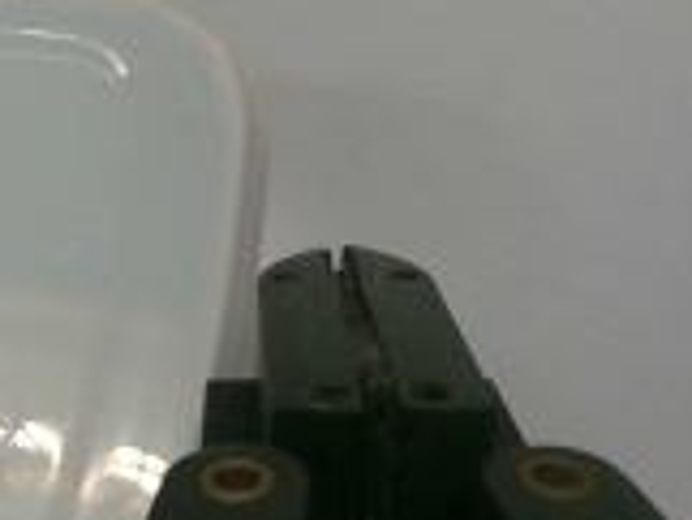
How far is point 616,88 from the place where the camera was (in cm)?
20.1

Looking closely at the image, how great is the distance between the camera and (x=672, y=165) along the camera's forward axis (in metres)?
0.19

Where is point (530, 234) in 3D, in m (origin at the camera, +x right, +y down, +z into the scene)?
(0.035, -0.005, 0.184)

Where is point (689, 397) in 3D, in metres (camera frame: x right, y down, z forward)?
(0.059, 0.024, 0.168)

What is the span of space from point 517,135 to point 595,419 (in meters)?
0.06

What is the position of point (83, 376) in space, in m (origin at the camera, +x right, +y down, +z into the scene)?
(-0.049, 0.022, 0.171)

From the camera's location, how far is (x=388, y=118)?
0.20m

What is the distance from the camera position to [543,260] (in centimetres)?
18.1

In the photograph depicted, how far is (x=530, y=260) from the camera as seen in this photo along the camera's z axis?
0.18 m

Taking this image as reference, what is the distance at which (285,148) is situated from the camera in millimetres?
194

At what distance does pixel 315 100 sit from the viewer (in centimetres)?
20.0

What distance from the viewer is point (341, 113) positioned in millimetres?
198

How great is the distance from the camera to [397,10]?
0.695 feet
